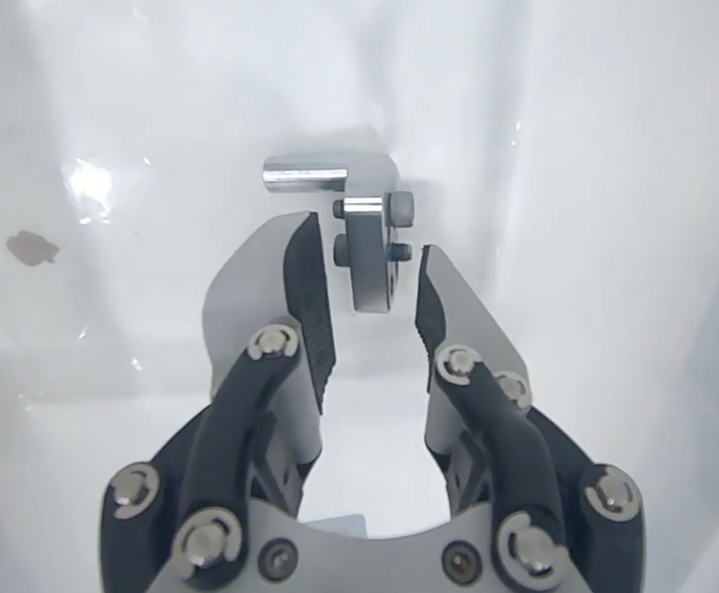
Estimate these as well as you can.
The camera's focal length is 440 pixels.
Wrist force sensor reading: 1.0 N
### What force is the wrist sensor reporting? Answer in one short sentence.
The wrist force sensor reads 1.0 N.

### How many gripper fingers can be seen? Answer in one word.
Two

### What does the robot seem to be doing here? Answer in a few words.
Picking up a metal part

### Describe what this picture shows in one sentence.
An open two-fingered gripper is positioned around a small silver metal part with bolts through it, over a shiny white surface.

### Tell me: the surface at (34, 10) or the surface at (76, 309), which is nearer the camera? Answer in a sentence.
Pretty sure it's the surface at (34, 10).

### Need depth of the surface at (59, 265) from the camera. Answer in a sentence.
It's 13.2 cm away.

